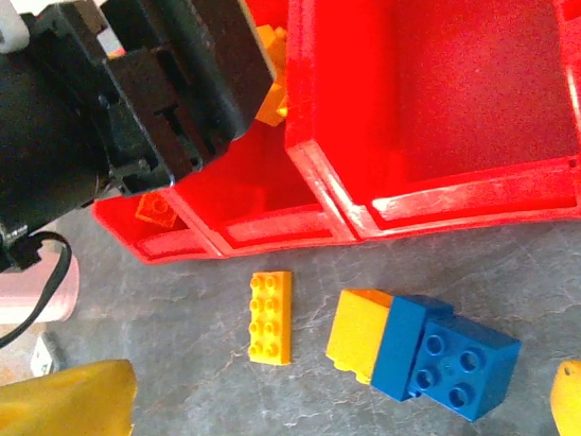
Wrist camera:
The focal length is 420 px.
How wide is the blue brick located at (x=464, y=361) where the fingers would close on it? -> 4.4cm
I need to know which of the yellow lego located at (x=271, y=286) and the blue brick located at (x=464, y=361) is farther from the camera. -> The yellow lego
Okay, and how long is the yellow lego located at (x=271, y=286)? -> 6.2cm
